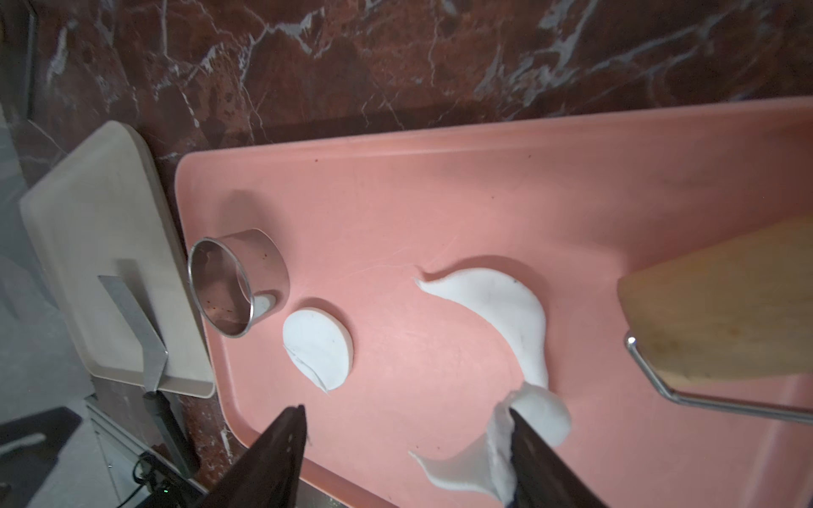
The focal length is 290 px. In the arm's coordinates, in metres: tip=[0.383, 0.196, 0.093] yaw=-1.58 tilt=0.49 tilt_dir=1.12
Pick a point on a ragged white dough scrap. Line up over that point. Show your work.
Ragged white dough scrap: pixel (484, 290)
Going straight down, the gripper lands at: (460, 314)
Offset right in the image ≈ 0.013 m
Offset up in the image ≈ 0.017 m
Image right, in the arm's axes = (cos(yaw), sin(yaw)) = (cos(-1.58), sin(-1.58)) = (-0.009, -1.000)
Image up, in the arm's axes = (-sin(yaw), cos(yaw)) = (1.000, -0.009)
Move = offset right × image right + offset up × image up = 0.013 × (-0.009, -1.000) + 0.017 × (1.000, -0.009) = (0.017, -0.013) m
Goal = tip + move = (0.383, 0.196) + (0.017, -0.013) = (0.400, 0.183) m
Distance to move = √(0.017² + (-0.013)²) = 0.021 m
Lined up to begin with (within 0.02 m)? 0.021 ≥ 0.02, so no
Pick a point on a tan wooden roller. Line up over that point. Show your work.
Tan wooden roller: pixel (718, 309)
Going straight down, the gripper lands at: (460, 314)
Offset right in the image ≈ 0.086 m
Offset up in the image ≈ 0.037 m
Image right, in the arm's axes = (cos(yaw), sin(yaw)) = (cos(-1.58), sin(-1.58)) = (-0.009, -1.000)
Image up, in the arm's axes = (-sin(yaw), cos(yaw)) = (1.000, -0.009)
Move = offset right × image right + offset up × image up = 0.086 × (-0.009, -1.000) + 0.037 × (1.000, -0.009) = (0.036, -0.086) m
Goal = tip + move = (0.383, 0.196) + (0.036, -0.086) = (0.419, 0.110) m
Distance to move = √(0.036² + (-0.086)²) = 0.093 m
Lined up to begin with (within 0.02 m)? 0.093 ≥ 0.02, so no
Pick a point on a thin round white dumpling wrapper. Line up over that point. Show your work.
Thin round white dumpling wrapper: pixel (317, 341)
Going straight down, the gripper lands at: (460, 314)
Offset right in the image ≈ -0.105 m
Offset up in the image ≈ -0.041 m
Image right, in the arm's axes = (cos(yaw), sin(yaw)) = (cos(-1.58), sin(-1.58)) = (-0.009, -1.000)
Image up, in the arm's axes = (-sin(yaw), cos(yaw)) = (1.000, -0.009)
Move = offset right × image right + offset up × image up = -0.105 × (-0.009, -1.000) + (-0.041) × (1.000, -0.009) = (-0.040, 0.105) m
Goal = tip + move = (0.383, 0.196) + (-0.040, 0.105) = (0.343, 0.301) m
Distance to move = √((-0.040)² + 0.105²) = 0.112 m
Lined up to begin with (within 0.02 m)? 0.112 ≥ 0.02, so no
